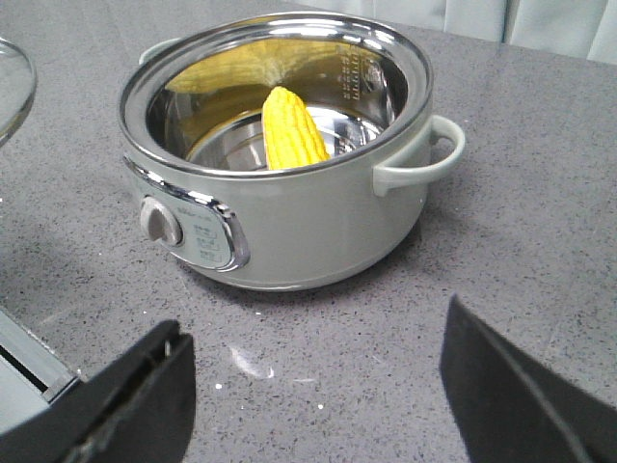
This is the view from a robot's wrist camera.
position of the knob wrt camera, x right, y down, z forward, units centimeters?
(-10.1, 0.3, 33.1)
What are the camera-frame x, y, z coordinates of the bright yellow corn cob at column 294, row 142, in centimeters? The axes are x right, y down, z forward.
(-0.9, -6.1, 37.2)
